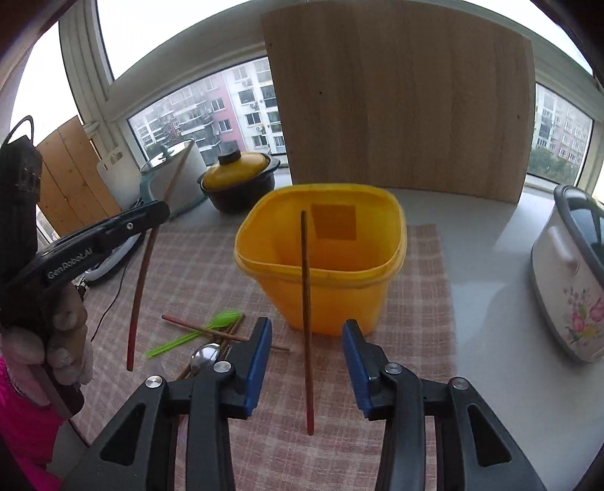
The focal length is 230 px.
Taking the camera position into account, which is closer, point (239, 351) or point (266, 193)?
point (239, 351)

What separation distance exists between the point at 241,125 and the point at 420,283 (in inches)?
23.31

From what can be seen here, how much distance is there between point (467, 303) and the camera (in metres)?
0.26

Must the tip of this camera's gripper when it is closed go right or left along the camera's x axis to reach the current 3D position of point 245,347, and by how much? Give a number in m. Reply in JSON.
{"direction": "left", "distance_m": 0.026}

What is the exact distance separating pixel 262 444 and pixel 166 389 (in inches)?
8.11

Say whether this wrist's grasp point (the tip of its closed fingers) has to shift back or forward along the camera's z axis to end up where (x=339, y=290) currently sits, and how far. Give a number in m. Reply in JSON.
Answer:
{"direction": "forward", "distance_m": 0.038}

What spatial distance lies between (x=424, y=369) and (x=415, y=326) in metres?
0.06

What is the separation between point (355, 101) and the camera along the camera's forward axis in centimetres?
34.5

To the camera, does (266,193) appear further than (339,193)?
Yes

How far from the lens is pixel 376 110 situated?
0.35 meters

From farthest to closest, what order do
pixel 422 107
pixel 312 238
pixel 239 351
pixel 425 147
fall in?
1. pixel 425 147
2. pixel 422 107
3. pixel 312 238
4. pixel 239 351

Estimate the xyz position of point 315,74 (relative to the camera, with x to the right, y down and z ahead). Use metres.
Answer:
(0.022, -0.348, 0.326)

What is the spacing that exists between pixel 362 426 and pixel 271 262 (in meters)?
0.21

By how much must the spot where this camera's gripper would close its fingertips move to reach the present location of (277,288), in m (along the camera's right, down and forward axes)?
(-0.023, -0.014, 0.066)

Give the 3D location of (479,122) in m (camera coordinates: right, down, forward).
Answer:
(0.337, -0.269, 0.286)

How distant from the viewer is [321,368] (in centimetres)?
24.9

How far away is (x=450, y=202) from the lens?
39.1 centimetres

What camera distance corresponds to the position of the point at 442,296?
27.0 centimetres

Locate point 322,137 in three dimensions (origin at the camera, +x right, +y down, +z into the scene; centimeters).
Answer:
(3.7, -24.9, 41.6)

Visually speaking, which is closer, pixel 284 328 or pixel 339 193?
pixel 339 193

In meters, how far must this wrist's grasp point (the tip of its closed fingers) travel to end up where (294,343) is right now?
0.16

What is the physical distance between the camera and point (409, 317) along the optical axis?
26.7 centimetres

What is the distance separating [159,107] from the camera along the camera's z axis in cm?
50.8

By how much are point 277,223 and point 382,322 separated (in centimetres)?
17.4

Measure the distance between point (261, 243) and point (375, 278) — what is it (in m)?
0.13

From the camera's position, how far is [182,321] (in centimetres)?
31.2

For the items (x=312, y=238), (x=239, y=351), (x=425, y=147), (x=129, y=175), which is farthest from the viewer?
(x=129, y=175)
